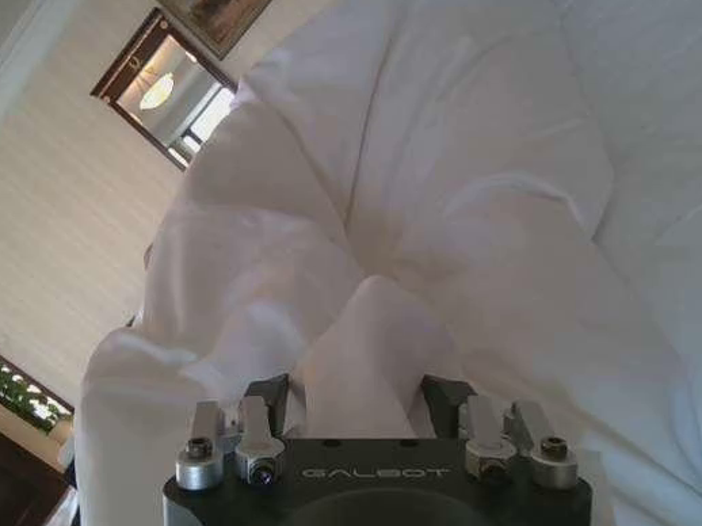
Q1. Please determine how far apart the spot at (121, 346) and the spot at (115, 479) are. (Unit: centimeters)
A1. The distance is about 7.3cm.

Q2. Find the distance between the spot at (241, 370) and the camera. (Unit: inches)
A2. 9.7in.

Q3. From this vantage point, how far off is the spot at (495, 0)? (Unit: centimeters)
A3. It's about 64.2cm away.

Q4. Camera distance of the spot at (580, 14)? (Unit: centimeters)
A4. Its depth is about 82.2cm.

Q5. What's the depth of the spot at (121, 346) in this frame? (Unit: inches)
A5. The depth is 10.7in.

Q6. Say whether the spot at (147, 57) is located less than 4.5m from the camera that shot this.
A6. Yes.

